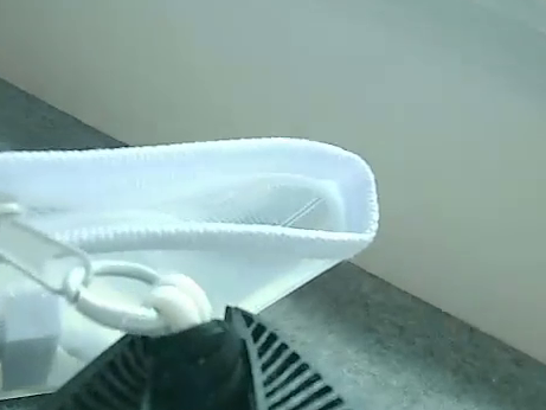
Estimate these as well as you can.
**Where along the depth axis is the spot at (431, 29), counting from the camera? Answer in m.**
0.40 m

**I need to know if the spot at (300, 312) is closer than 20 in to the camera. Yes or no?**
yes

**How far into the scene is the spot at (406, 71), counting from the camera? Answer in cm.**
42 cm

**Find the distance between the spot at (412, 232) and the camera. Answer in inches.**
19 in

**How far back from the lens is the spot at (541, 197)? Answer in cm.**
43 cm

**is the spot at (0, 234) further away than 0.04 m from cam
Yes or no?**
yes

